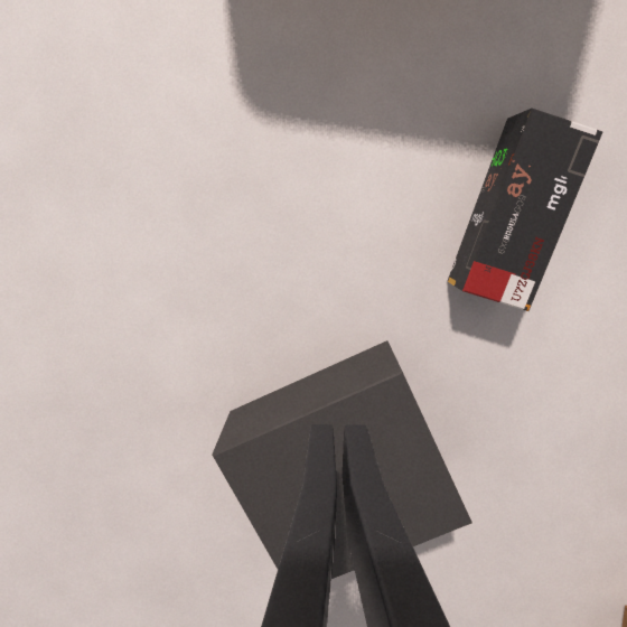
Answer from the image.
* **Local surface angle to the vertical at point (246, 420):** 0 degrees
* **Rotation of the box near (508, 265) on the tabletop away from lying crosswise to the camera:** 73 degrees
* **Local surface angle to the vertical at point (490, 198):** 0 degrees
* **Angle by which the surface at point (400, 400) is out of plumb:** 90 degrees
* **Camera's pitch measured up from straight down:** 13 degrees
